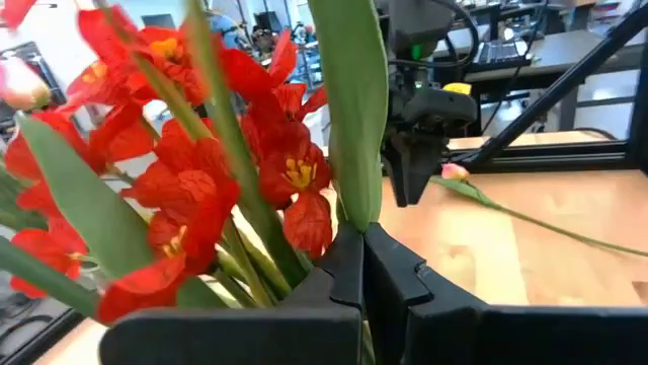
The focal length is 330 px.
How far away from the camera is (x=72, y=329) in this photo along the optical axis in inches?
17.06

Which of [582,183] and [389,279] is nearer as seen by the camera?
[389,279]

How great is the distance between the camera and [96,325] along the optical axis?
1.412 ft

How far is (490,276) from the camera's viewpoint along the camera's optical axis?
0.381 metres

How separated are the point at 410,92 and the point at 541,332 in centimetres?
35.9

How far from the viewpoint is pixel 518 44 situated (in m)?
1.236

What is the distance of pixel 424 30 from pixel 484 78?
904 millimetres

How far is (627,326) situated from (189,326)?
0.152 ft

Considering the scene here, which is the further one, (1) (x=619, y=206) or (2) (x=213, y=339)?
(1) (x=619, y=206)

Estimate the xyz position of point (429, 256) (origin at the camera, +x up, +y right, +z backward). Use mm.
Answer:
(-92, 135, -431)

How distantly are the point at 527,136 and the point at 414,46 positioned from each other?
0.488 m

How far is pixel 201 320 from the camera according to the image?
34 mm

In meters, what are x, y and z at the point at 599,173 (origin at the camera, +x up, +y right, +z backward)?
(0.020, 0.452, -0.537)

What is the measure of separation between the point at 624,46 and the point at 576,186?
0.210 metres

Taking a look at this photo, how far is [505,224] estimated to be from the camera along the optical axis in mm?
462

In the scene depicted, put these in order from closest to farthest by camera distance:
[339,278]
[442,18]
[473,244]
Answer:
[339,278] < [442,18] < [473,244]

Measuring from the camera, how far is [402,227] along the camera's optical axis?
49.9 cm

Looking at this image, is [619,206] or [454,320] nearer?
[454,320]

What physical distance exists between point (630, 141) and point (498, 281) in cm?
37.5

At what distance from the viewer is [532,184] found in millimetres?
545

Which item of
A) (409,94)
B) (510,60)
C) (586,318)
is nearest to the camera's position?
(586,318)

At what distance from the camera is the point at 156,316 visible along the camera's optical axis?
35 mm

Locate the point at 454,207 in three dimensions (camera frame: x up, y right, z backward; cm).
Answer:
(-3.4, 20.4, -52.5)
